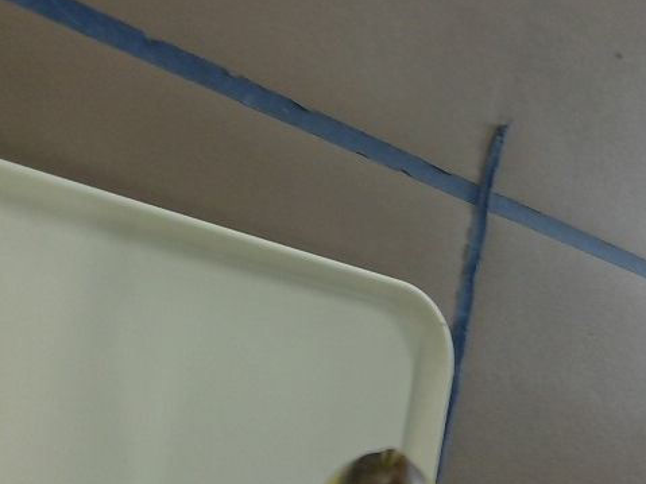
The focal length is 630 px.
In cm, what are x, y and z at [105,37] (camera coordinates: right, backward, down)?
(-7.3, -20.9, -6.9)

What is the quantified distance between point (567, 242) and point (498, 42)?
0.105m

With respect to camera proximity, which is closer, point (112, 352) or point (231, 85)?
point (112, 352)

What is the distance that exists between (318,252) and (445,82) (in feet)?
0.331

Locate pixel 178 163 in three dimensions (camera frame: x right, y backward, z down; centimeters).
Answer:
(-5.1, -22.1, -2.8)

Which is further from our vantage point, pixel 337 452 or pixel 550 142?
pixel 550 142

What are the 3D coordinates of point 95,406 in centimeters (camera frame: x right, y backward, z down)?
(-7.4, -20.3, 5.3)

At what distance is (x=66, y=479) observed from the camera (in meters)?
0.199

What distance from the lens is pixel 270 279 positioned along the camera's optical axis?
0.234 m

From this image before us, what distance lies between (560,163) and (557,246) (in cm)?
4.2

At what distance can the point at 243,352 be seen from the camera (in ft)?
0.752

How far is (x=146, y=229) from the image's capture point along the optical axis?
0.210m

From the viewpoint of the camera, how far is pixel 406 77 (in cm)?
27.2

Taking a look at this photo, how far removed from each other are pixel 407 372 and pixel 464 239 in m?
0.066

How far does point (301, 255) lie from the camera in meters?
0.241

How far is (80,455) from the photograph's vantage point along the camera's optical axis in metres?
0.201

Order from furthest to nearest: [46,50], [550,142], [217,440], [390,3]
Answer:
[550,142], [390,3], [217,440], [46,50]

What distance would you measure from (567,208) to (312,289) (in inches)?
6.06

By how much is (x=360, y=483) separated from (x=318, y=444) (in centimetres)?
11.5

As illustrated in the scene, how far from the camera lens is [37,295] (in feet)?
0.641

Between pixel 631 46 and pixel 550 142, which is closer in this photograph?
pixel 550 142

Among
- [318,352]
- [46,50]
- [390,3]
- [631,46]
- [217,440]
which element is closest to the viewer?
[46,50]

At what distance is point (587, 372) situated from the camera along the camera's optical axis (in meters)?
0.326
